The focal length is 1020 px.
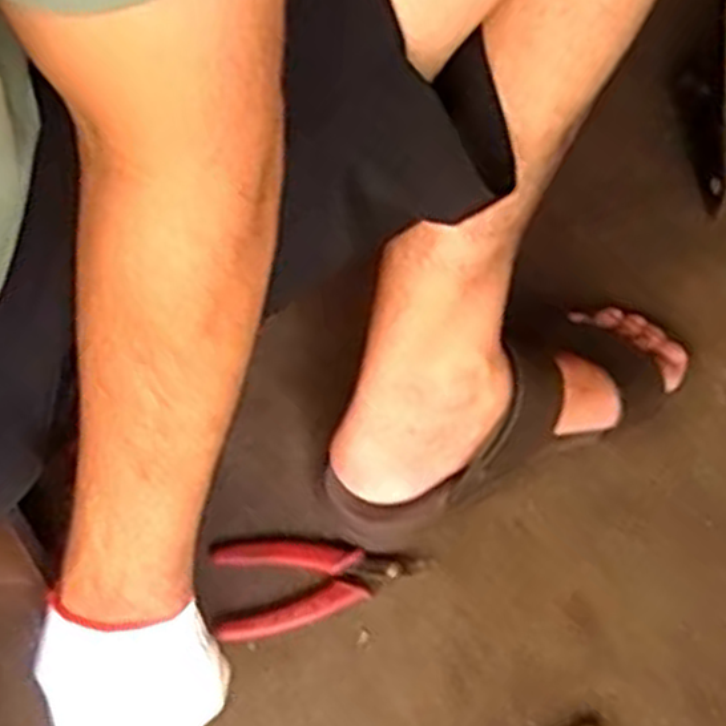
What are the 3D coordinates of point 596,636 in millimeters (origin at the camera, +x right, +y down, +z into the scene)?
(138, 162, 595)

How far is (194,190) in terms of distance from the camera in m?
0.33

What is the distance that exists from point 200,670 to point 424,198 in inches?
10.33

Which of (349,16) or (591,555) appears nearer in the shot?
(349,16)

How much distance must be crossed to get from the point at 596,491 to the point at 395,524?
0.14m

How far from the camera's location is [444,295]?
52.1 cm

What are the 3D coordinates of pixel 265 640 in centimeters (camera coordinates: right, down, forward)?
(-5.8, 16.5, 59.9)

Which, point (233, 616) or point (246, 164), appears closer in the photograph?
point (246, 164)

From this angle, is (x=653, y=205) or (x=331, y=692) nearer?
(x=331, y=692)

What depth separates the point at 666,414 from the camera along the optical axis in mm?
685

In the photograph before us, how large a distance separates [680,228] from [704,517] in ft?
0.87

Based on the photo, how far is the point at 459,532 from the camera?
25.38 inches

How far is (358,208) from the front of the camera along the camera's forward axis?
1.481 feet

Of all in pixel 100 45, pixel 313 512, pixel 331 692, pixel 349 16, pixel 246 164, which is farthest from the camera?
pixel 313 512

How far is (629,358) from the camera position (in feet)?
2.23

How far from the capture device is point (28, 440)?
441 mm

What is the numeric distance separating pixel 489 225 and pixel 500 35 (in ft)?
0.30

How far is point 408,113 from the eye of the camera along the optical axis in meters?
0.42

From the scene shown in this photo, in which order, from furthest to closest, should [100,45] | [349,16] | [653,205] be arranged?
[653,205]
[349,16]
[100,45]

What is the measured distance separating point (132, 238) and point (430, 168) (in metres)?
0.14

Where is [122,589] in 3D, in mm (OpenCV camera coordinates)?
(-108, 102, 457)

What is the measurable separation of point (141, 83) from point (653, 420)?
18.63 inches

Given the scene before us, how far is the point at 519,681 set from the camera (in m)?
0.58
